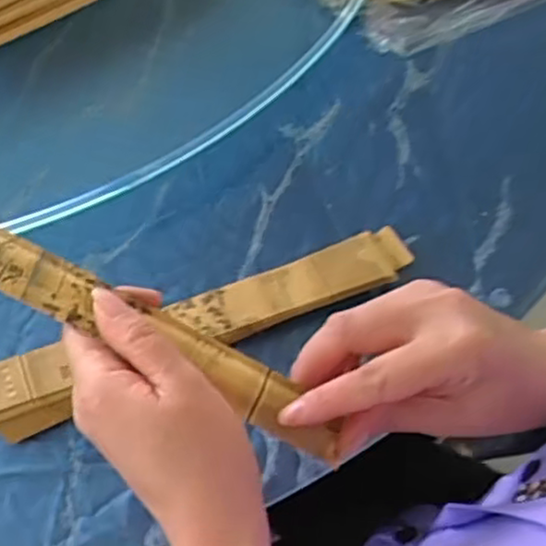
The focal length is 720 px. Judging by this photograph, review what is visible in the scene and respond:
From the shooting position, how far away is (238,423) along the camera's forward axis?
29.9 centimetres

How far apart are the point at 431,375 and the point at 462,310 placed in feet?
0.10

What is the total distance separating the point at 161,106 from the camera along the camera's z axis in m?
0.56

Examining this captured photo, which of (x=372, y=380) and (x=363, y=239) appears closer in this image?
(x=372, y=380)

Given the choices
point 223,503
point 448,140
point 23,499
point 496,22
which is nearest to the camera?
point 223,503

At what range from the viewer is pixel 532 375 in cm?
33.7

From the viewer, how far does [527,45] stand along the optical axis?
24.39 inches

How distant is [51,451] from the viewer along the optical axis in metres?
0.39

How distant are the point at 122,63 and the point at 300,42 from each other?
152 mm

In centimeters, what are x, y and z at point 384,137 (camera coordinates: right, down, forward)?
(8.1, -10.1, 55.2)

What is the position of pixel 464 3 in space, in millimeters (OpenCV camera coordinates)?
(155, -222, 625)

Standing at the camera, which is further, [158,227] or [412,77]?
[412,77]

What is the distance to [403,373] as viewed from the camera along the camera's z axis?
0.31 m

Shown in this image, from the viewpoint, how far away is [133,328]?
0.30 metres

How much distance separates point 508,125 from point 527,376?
0.29 metres

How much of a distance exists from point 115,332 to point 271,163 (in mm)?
257

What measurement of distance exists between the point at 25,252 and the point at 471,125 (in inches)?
14.73

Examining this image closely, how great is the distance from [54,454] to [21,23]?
0.32 m

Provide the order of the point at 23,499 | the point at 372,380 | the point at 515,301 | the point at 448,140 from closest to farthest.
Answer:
1. the point at 372,380
2. the point at 23,499
3. the point at 515,301
4. the point at 448,140

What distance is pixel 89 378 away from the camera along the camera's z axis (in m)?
0.30

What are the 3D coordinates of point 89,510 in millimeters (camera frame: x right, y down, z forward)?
(-100, 130, 381)

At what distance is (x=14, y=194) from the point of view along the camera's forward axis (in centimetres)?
47.5

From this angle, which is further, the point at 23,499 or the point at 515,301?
the point at 515,301
